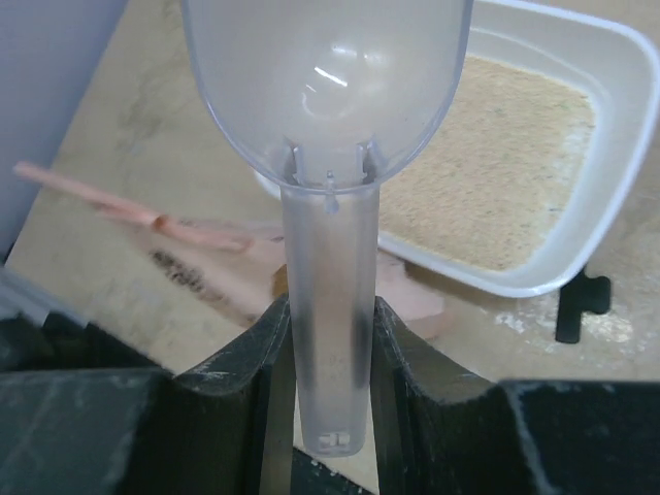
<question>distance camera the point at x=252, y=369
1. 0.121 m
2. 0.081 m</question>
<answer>2</answer>
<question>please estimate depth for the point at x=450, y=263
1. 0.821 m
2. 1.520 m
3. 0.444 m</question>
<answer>3</answer>
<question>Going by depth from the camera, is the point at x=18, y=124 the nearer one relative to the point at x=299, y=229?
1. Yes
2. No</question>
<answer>2</answer>
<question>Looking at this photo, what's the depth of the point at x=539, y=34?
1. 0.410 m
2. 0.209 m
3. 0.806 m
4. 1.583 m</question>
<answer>1</answer>
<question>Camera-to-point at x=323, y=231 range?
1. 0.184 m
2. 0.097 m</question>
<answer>2</answer>
